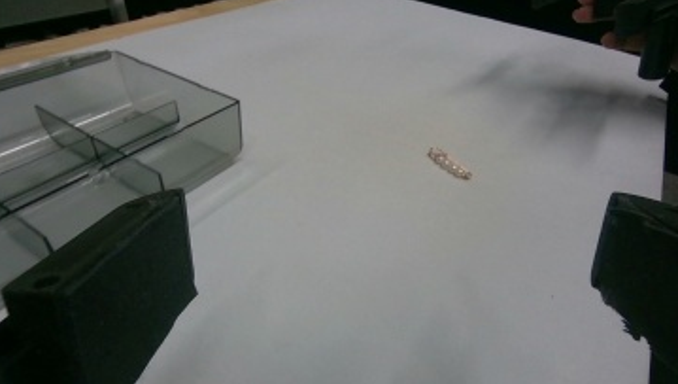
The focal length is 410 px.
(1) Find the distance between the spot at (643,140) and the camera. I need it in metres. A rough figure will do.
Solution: 0.34
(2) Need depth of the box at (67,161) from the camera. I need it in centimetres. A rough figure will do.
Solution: 26
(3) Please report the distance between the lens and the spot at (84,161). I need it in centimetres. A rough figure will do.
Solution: 26
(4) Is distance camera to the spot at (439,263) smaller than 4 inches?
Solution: Nope.
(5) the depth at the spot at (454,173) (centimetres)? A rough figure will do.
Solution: 28
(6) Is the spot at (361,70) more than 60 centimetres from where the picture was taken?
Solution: Nope.
